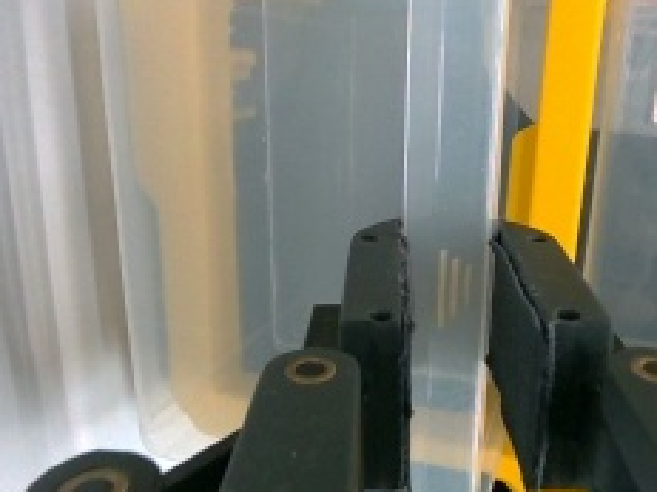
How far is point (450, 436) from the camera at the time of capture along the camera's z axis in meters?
0.09

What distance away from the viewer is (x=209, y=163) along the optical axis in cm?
16.2

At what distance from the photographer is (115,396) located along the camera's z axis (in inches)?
7.11

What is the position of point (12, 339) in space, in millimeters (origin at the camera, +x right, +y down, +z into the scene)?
(-70, 21, 147)

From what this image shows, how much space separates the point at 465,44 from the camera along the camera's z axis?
7.5 cm

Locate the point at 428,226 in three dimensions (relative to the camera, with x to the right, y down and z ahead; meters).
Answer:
(0.013, -0.003, 0.081)

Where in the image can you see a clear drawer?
(294, 180)

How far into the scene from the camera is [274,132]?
6.14 inches

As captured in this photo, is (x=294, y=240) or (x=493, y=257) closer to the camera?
(x=493, y=257)

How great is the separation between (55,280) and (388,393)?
10.9 centimetres

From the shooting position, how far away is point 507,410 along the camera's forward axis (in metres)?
0.08

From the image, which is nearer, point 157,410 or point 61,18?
point 61,18

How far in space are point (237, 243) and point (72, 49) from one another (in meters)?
0.06

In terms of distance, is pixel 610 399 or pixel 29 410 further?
pixel 29 410

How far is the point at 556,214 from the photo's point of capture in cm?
13.9

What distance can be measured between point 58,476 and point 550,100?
11.7cm

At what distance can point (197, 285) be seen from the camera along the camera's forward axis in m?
0.17

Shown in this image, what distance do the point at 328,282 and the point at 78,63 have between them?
8.1 centimetres
